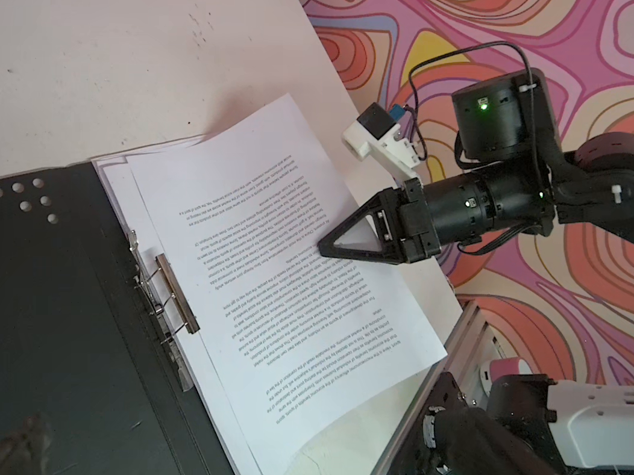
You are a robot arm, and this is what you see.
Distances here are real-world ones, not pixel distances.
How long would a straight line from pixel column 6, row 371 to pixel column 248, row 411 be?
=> Roughly 20.2 cm.
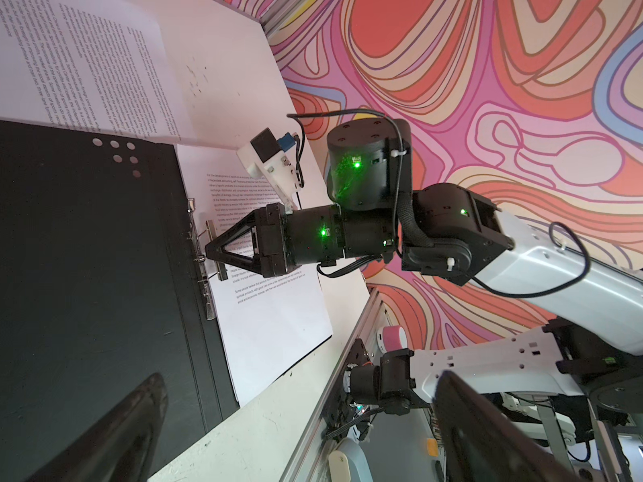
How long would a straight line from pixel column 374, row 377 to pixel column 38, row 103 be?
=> Roughly 56.7 cm.
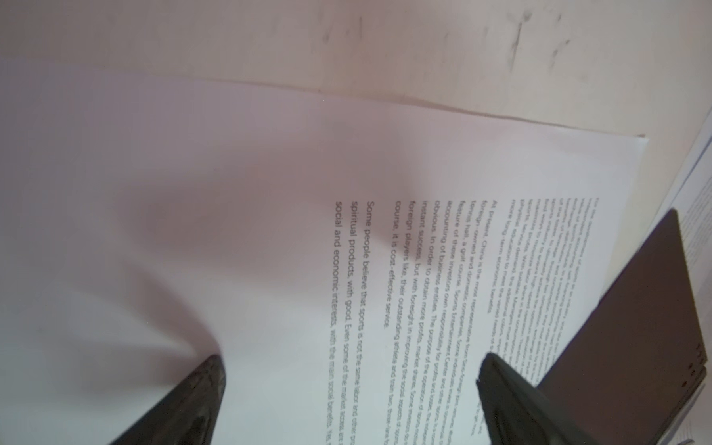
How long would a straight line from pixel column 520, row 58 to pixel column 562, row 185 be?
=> Roughly 7.0 cm.
